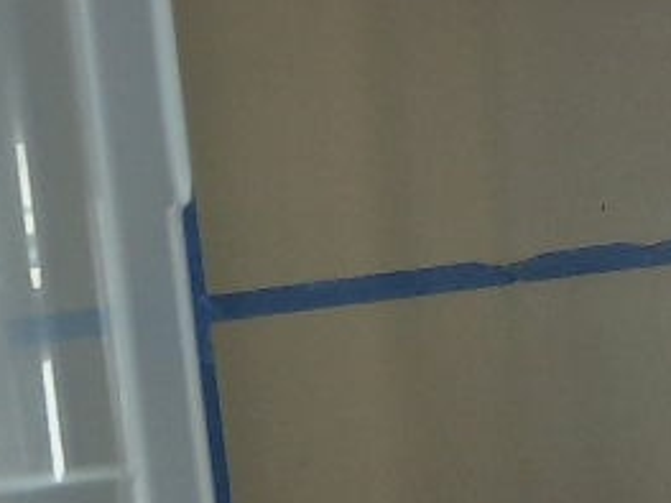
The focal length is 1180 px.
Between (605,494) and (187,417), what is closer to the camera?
(187,417)

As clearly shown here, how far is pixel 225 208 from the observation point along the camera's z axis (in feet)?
1.347

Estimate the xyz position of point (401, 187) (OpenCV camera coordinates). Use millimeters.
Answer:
(23, -23, 417)

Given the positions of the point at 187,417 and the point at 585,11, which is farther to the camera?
the point at 585,11

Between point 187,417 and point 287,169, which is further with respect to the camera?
point 287,169

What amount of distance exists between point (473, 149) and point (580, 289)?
65 millimetres

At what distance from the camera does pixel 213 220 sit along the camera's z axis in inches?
16.17

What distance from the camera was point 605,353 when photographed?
1.436 ft

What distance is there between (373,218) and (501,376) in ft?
0.247

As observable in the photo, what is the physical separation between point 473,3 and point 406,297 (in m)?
0.106

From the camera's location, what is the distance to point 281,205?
41.3 centimetres

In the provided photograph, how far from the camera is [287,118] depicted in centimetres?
40.8

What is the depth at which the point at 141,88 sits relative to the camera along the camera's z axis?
0.725 ft

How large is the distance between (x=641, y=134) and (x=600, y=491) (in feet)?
0.435

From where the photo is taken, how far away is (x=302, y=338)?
422 millimetres

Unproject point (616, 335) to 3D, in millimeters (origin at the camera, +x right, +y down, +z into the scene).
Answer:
(102, 30, 437)

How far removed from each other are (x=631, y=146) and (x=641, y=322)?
6.5cm

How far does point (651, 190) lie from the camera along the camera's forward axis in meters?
0.429

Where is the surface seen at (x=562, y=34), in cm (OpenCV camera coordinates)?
(8.0, -7.7, 41.5)

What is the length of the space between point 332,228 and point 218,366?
64 millimetres

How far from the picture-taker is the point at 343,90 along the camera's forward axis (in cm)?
40.9
